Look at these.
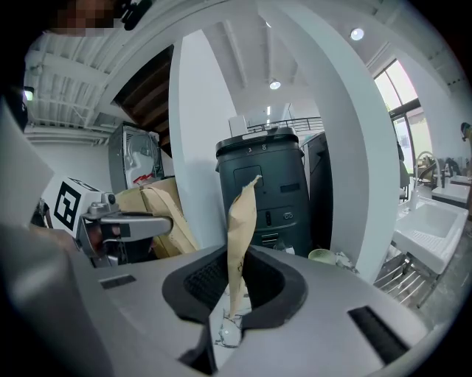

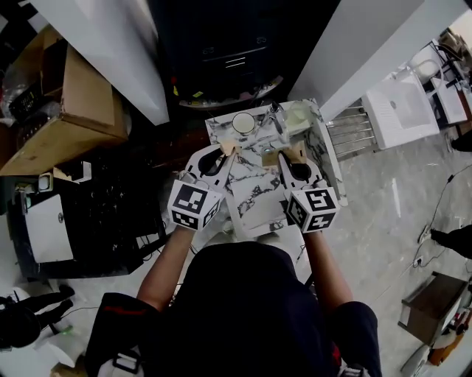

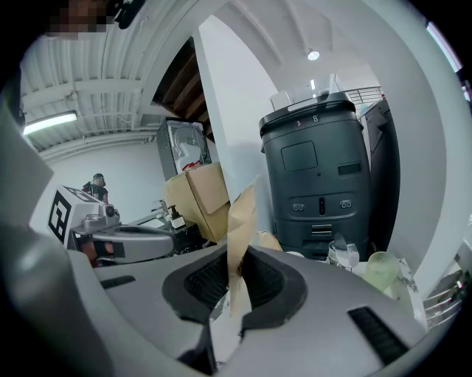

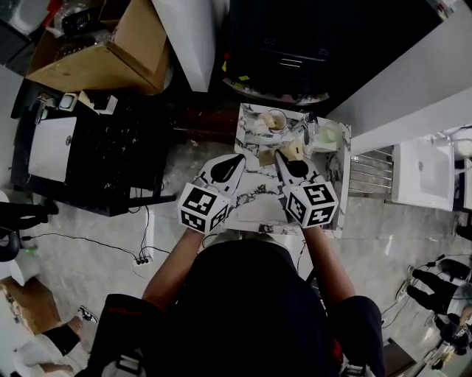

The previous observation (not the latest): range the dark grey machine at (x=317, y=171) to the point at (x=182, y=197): 0.735 metres
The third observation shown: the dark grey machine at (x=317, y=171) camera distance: 0.437 metres
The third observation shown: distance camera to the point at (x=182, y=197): 0.639 metres
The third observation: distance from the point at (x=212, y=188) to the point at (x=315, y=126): 0.605 metres
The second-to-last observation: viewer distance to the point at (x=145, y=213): 2.274 metres
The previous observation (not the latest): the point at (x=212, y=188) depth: 0.631 metres
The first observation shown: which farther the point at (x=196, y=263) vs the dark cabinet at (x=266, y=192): The dark cabinet at (x=266, y=192)
